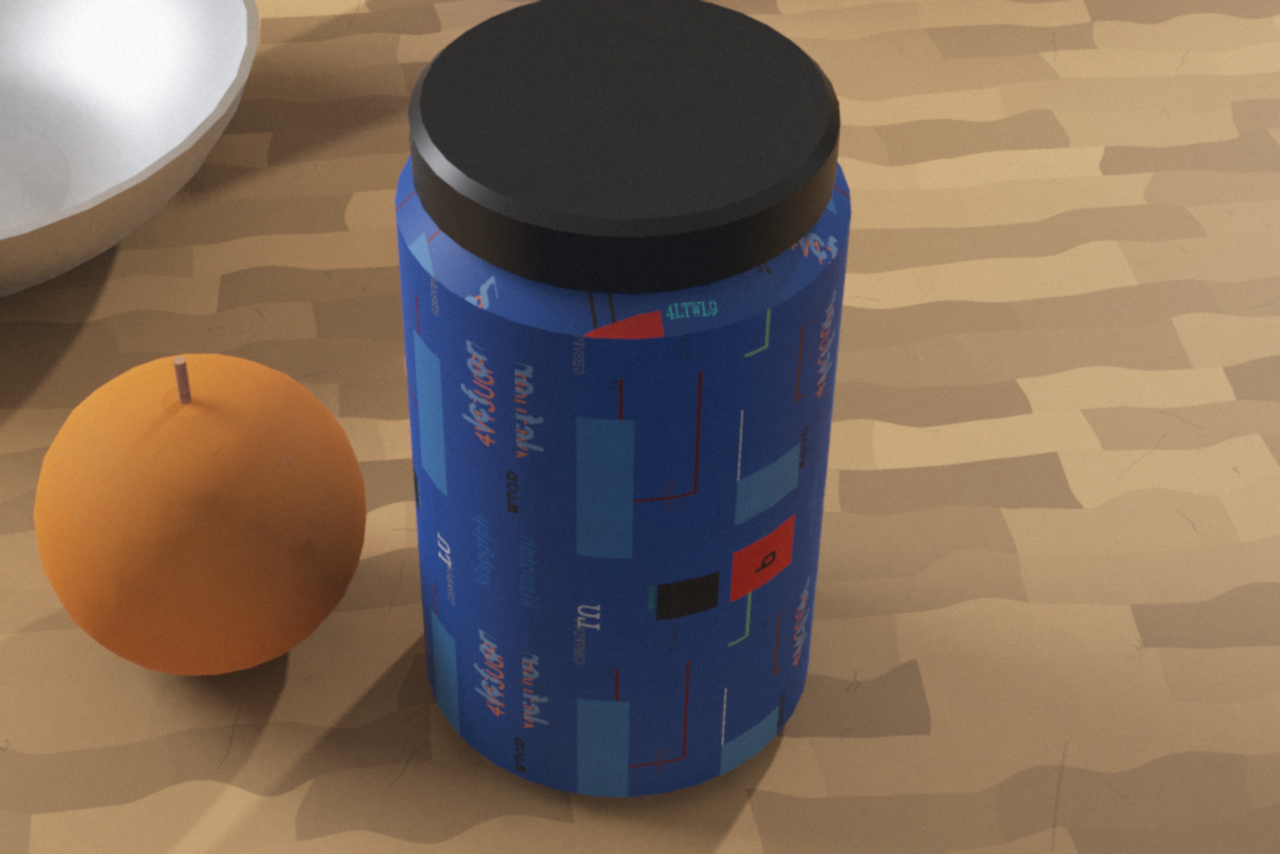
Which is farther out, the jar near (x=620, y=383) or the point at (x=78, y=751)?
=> The farther one is the point at (x=78, y=751).
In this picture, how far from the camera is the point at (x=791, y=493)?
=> The depth is 412 mm.
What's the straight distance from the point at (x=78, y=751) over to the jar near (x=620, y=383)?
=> Close to 155 mm.
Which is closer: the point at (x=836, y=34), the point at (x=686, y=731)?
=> The point at (x=686, y=731) is closest.
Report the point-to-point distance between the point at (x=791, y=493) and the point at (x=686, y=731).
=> ~55 mm
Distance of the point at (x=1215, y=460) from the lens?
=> I'd estimate 530 mm.
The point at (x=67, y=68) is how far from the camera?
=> The point at (x=67, y=68) sits about 627 mm away.
